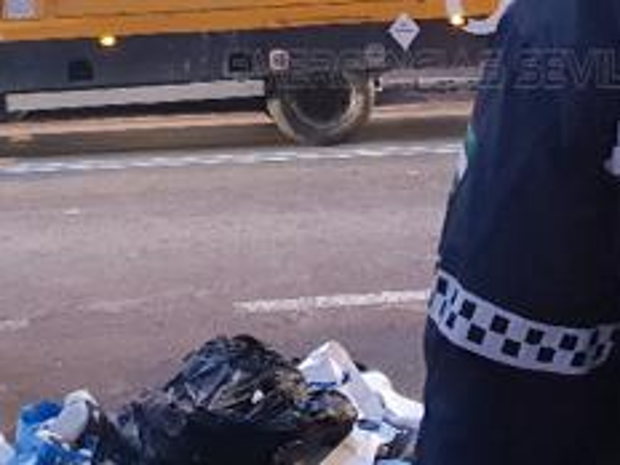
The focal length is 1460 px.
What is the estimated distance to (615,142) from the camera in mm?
1195

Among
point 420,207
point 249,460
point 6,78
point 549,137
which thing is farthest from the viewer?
point 6,78

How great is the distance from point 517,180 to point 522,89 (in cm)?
8

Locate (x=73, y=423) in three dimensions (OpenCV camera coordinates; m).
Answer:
(-0.51, 0.41, 3.23)

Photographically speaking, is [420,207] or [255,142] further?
[255,142]

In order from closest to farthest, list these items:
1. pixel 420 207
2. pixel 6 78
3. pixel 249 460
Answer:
pixel 249 460 < pixel 420 207 < pixel 6 78

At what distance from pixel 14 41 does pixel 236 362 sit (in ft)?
24.6

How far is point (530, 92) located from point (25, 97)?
30.6ft

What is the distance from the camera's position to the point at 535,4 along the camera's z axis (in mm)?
1240

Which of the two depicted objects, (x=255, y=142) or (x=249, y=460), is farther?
(x=255, y=142)

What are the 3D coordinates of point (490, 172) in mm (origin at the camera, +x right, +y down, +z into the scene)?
(153, -51, 1240)

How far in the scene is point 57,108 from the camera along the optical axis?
33.9ft

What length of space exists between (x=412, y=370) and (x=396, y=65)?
5.56 m

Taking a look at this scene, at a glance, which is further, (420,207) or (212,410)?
(420,207)

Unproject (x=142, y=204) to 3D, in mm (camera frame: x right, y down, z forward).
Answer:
(-941, -160, 8301)

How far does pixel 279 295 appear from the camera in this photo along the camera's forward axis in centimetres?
616

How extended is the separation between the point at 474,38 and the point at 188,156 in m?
2.21

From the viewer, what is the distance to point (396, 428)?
3032 mm

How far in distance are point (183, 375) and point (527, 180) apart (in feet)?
6.03

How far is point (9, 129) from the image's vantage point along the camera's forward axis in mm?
11381

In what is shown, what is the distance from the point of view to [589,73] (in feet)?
4.01

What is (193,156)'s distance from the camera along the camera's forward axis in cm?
1020

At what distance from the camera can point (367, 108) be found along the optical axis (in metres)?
10.6
